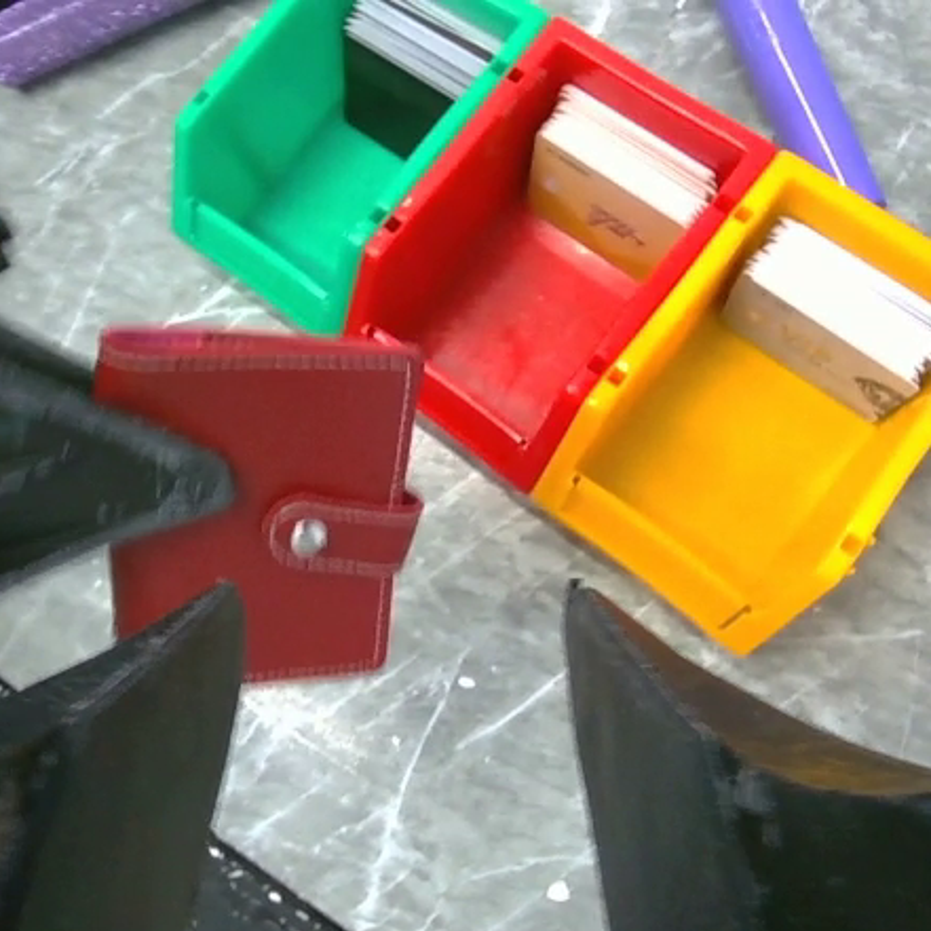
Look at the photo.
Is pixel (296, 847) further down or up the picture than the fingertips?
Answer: In the picture, pixel (296, 847) appears further down.
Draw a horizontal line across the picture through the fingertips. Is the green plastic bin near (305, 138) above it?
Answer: Yes.
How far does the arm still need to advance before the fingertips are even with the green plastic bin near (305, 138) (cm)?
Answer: Roughly 37.5 cm ahead of the tips.
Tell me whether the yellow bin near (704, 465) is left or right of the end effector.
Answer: Looks like right.
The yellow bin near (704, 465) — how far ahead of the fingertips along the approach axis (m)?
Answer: 0.196 m in the pointing direction.
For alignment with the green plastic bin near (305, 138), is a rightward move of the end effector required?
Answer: No.
